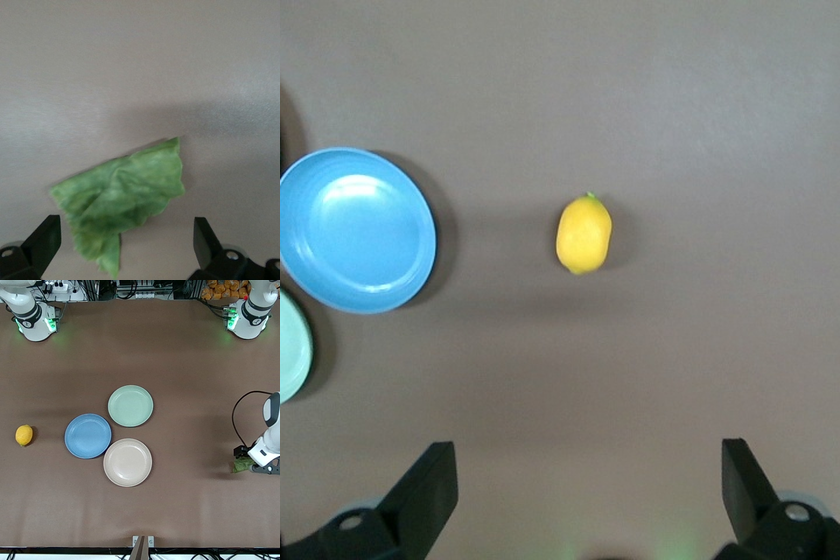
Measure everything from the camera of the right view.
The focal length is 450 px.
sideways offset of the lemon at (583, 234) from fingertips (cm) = left 2.5
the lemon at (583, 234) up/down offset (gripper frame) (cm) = up 7.3
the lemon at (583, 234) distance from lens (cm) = 49.4
